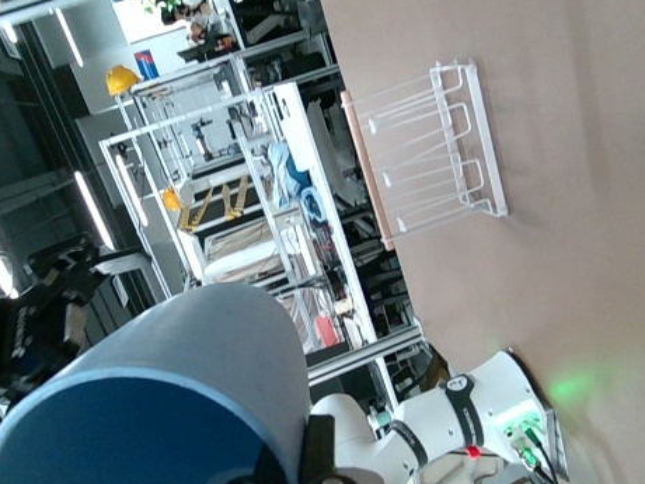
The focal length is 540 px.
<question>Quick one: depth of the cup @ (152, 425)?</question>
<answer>187 mm.</answer>
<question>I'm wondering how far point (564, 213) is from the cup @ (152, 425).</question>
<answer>602 mm.</answer>
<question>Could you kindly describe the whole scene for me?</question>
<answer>The view is tilted, with a plain tan surface on the right holding a white wire rack, and a white robot arm with green lights near the bottom. A blue, open-ended cylindrical object fills the lower left. Behind them is an indoor area with metal-framed shelves full of assorted items, yellow hard hats and bright strip lights.</answer>
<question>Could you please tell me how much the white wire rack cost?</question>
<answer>I'm afraid the photo can't tell me what the rack cost.</answer>
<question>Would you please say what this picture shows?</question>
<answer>It shows a sideways view of a workspace, with a blue cylindrical object up close, a white rack on a tan surface, a white robot arm, and cluttered shelving behind.</answer>
